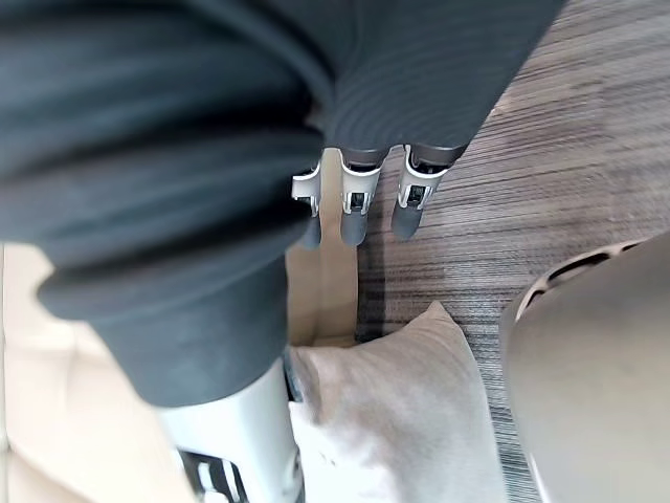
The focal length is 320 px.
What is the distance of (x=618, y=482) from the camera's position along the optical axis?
0.07 meters

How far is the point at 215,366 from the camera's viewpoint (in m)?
0.06

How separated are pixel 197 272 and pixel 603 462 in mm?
104

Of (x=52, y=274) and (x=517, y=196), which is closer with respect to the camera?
(x=52, y=274)

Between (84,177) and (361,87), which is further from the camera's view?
(361,87)

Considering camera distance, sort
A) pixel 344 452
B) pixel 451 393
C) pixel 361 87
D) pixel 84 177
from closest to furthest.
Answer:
pixel 84 177, pixel 361 87, pixel 344 452, pixel 451 393

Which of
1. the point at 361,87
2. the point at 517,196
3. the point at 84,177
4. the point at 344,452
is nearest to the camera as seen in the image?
the point at 84,177

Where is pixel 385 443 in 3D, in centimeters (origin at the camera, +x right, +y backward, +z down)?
(5.5, -29.2, 16.4)

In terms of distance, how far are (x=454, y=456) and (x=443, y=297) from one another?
268 millimetres

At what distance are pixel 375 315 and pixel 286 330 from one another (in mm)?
568

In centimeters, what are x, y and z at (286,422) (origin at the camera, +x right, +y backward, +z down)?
(-0.9, -7.4, 3.6)

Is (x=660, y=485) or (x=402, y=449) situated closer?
(x=660, y=485)

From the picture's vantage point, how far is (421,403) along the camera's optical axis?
0.34 metres

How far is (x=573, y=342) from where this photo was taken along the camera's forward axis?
0.296 feet

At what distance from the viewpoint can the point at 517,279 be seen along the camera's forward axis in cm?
50.4

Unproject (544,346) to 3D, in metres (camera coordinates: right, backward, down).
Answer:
(0.069, -0.100, 0.025)

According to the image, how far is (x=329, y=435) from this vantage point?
0.28 meters

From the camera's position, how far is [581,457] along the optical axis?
8.1 centimetres

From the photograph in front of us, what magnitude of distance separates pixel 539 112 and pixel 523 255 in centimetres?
22.0

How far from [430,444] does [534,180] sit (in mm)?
416

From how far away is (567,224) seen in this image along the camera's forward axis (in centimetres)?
47.1

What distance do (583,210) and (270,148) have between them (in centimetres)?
56.7

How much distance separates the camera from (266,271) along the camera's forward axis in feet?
0.20
